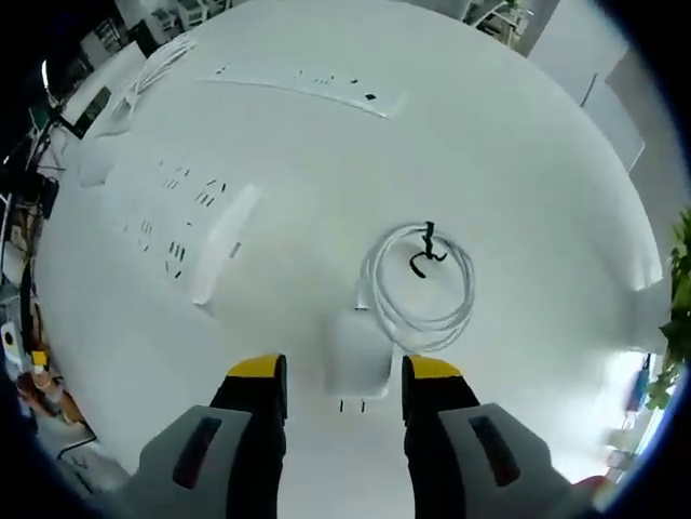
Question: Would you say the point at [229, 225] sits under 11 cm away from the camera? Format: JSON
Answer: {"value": false}

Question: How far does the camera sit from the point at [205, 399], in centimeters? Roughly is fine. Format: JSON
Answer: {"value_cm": 15}

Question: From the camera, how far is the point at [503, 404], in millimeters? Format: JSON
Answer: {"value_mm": 146}

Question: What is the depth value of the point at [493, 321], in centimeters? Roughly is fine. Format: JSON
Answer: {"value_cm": 16}

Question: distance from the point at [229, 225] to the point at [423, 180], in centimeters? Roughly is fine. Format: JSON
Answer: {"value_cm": 17}

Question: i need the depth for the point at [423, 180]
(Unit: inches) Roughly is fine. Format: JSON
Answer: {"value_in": 7}

